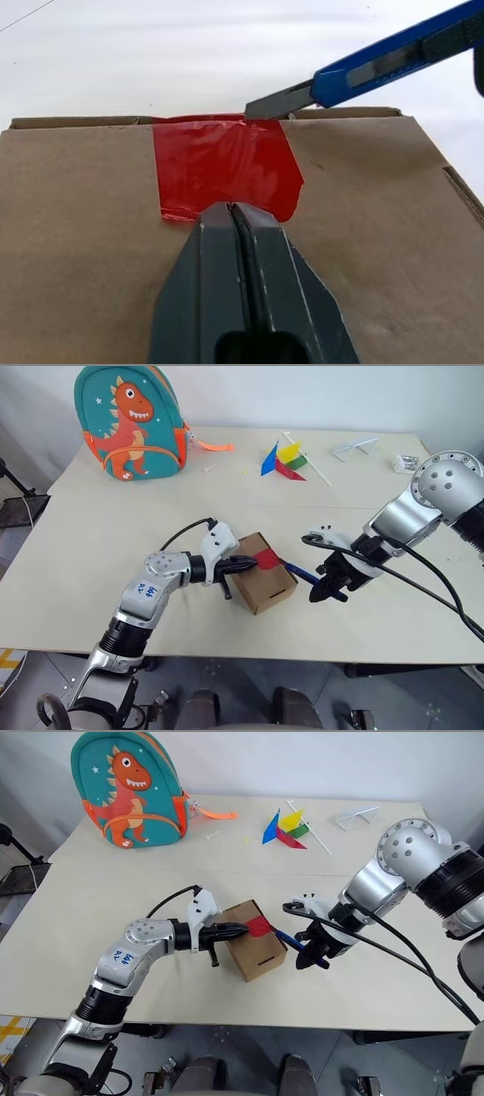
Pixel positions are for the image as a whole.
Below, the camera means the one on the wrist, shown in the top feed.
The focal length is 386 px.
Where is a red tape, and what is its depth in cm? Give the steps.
Location: (225, 169)
Edges: (157, 168), (299, 167)
Span in the image = √((299 - 157)² + (168 - 167)²) = 142 px
Physical span ≈ 4.6 cm
Distance = focal length · physical span / span in the image = 386 · 4.6 / 142 = 12.5 cm
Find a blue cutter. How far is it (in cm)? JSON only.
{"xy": [400, 53], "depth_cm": 13.3}
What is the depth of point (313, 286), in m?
0.064
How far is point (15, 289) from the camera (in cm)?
9.2
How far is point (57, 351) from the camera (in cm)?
8.3
